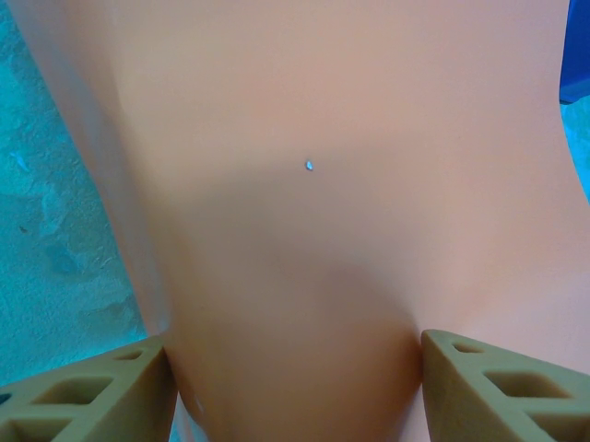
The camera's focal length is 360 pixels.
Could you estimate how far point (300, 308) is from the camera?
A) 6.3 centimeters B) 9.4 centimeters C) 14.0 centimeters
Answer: B)
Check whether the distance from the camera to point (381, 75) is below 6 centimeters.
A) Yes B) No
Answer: B)
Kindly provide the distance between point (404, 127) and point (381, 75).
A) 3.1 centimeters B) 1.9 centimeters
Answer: B)
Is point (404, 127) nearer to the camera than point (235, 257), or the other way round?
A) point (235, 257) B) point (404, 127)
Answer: A)
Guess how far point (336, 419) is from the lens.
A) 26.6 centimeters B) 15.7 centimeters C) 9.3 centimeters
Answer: C)
